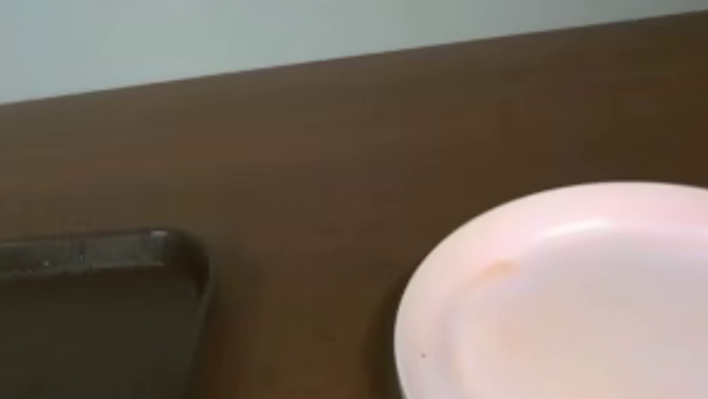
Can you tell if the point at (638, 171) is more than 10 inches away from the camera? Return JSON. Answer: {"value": true}
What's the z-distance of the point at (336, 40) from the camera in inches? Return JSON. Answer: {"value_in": 24.0}
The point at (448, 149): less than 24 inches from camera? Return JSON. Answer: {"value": true}
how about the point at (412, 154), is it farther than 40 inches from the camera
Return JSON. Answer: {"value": false}
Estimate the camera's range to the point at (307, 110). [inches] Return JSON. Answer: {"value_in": 21.6}
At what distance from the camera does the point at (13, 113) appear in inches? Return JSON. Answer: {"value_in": 24.5}
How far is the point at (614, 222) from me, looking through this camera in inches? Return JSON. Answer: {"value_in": 14.7}
